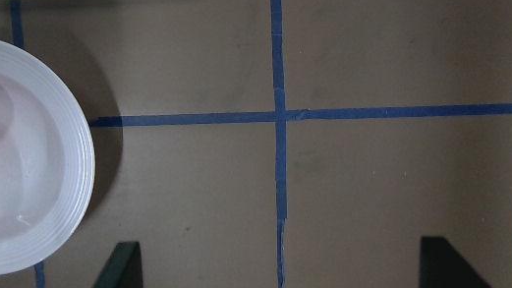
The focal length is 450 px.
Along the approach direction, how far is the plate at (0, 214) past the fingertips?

26.9 centimetres or so.

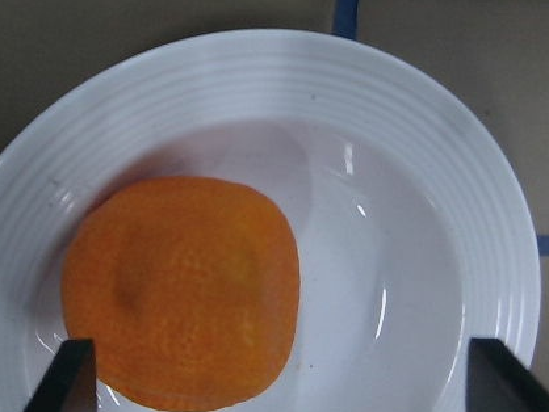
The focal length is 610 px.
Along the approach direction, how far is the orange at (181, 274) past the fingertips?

3.5 centimetres or so.

